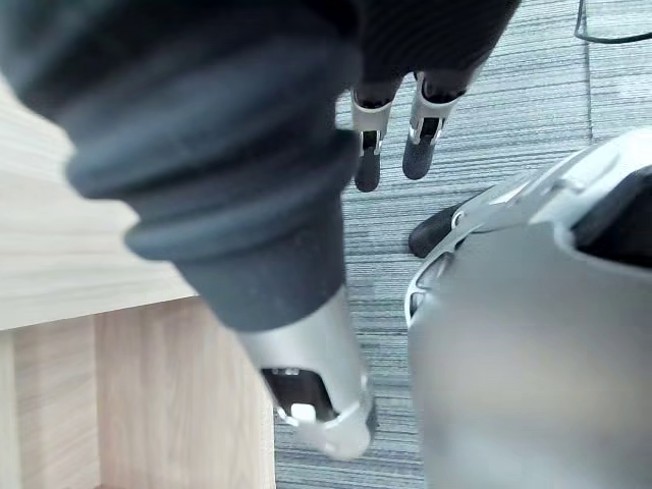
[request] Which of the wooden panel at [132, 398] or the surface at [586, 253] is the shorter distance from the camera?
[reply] surface at [586, 253]
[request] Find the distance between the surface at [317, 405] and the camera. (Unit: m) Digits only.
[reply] 0.07
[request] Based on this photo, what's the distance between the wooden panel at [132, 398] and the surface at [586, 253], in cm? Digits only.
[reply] 73
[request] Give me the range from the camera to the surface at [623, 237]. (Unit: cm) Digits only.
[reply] 11
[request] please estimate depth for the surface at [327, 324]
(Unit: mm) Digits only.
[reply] 61
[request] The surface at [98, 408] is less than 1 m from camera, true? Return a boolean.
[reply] True
